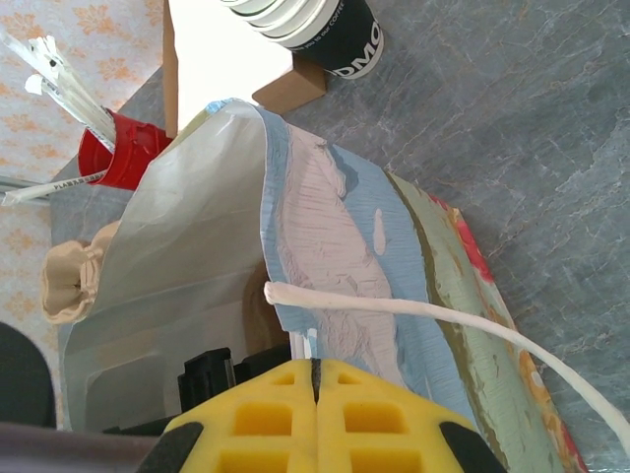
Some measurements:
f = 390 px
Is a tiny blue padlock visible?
No

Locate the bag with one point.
<336, 227>

